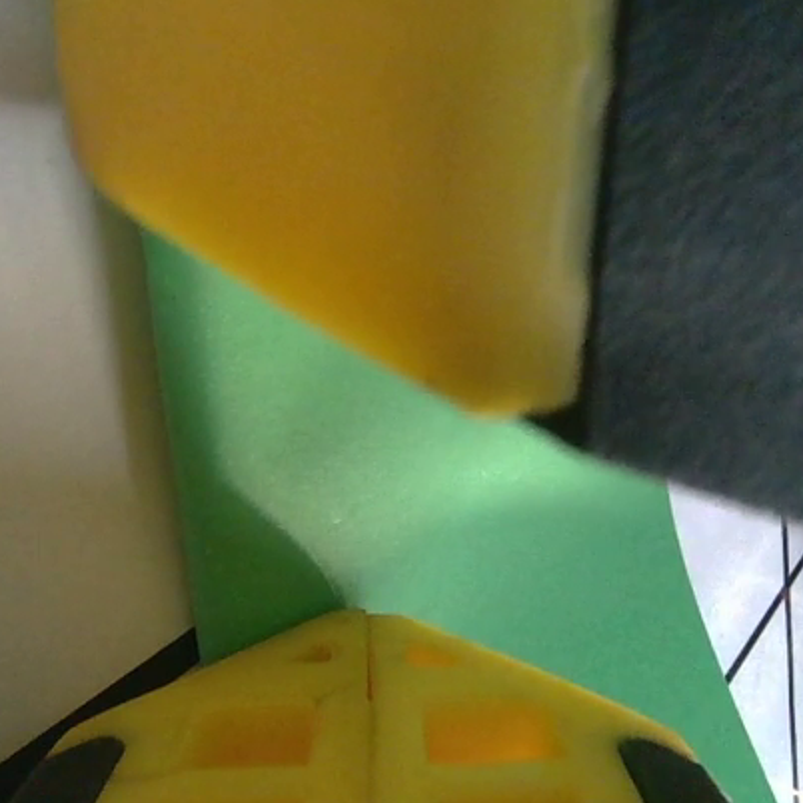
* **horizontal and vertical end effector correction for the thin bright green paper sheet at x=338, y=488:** Left: 0.2 cm and up: 2.0 cm
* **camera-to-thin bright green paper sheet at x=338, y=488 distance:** 8.9 cm
